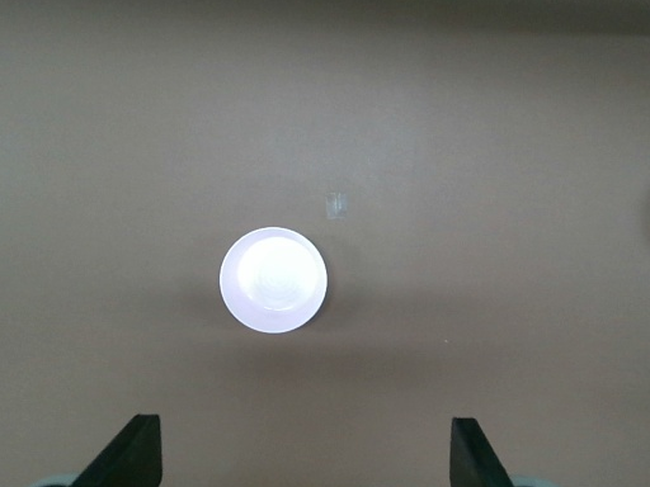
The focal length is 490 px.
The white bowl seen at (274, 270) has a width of 12.5 centimeters.
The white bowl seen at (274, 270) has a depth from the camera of 58.5 centimeters.
